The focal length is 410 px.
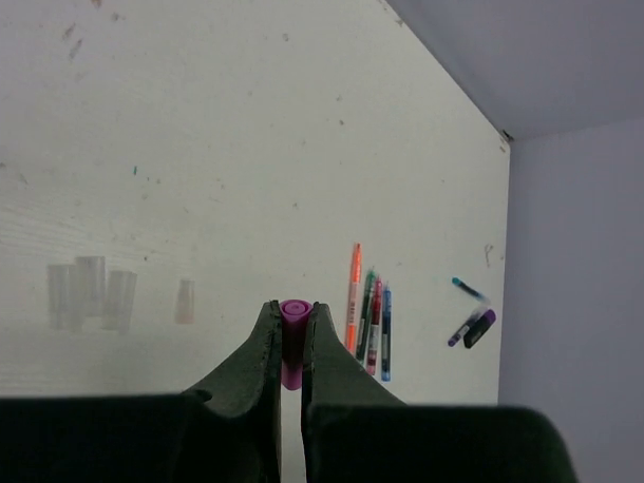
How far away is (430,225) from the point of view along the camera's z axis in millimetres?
609

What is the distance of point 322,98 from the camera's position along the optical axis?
1.476 feet

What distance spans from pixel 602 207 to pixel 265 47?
0.72m

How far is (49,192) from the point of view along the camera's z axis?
0.26 metres

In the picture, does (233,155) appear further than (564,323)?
No

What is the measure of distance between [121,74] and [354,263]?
29.2 cm

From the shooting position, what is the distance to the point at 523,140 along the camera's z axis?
0.91 m

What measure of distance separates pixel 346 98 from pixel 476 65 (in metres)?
0.34

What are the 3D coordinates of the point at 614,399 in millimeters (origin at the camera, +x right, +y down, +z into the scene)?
(506, 273, 693)

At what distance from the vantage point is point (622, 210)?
0.76m

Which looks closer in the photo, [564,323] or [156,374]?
[156,374]

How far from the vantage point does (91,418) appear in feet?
0.11

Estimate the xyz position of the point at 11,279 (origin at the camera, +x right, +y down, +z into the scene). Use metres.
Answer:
(-0.183, 0.023, 0.243)

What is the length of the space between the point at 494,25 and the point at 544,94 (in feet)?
0.69

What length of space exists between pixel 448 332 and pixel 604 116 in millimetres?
537

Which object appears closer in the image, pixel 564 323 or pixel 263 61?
pixel 263 61

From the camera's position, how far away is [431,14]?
1.948 ft

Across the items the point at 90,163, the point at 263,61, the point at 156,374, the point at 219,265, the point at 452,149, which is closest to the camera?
the point at 90,163

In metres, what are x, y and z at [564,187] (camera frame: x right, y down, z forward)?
(0.499, -0.112, 0.834)

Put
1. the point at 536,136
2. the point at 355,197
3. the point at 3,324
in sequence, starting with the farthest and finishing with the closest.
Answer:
the point at 536,136 → the point at 355,197 → the point at 3,324

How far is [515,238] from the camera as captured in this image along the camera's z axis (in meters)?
0.87

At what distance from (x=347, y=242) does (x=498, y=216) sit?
1.570 ft

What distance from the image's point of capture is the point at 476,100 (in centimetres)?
78.3
